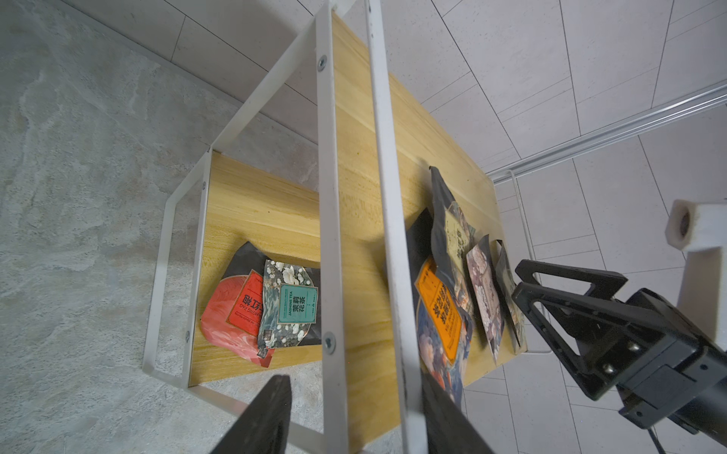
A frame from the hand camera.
The point at x=486, y=274 is at a depth of 8.3 inches.
Looking at the point at x=125, y=61 and the point at x=420, y=354, the camera sits closer to the point at x=420, y=354.
The point at x=213, y=184 has a depth from the camera of 9.4 inches.
